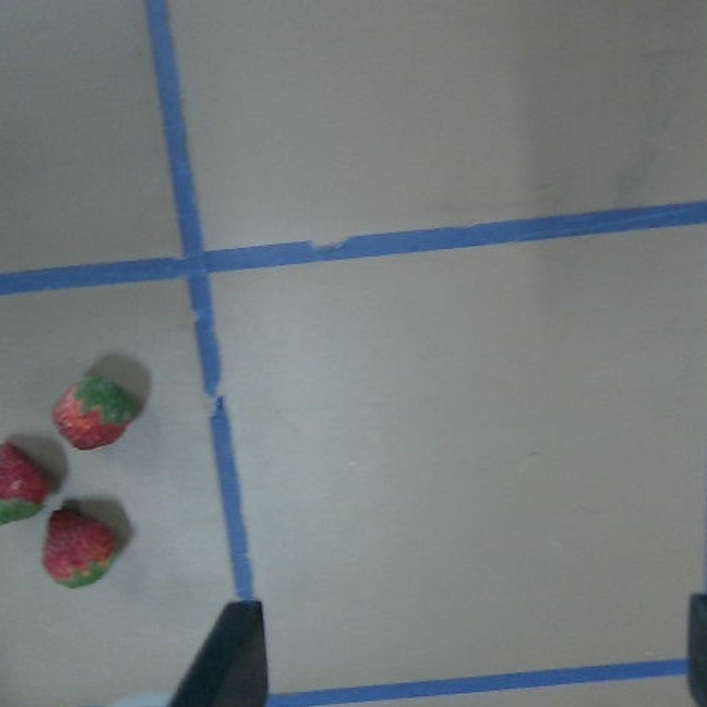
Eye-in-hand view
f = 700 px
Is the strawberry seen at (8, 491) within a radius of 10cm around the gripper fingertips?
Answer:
no
